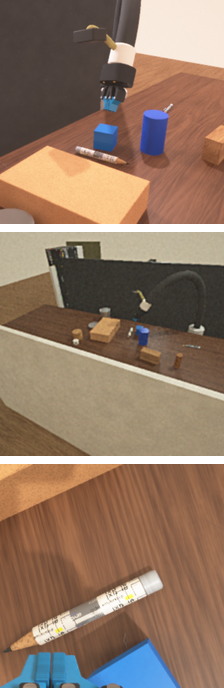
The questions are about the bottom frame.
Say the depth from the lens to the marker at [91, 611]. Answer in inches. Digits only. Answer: 8.8
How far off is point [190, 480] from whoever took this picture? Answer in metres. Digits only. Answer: 0.239
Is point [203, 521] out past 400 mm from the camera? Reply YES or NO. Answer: NO.
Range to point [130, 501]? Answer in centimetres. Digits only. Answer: 24.3
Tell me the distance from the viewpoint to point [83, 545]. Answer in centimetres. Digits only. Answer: 24.3
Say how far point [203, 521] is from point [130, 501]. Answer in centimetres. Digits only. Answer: 5.3
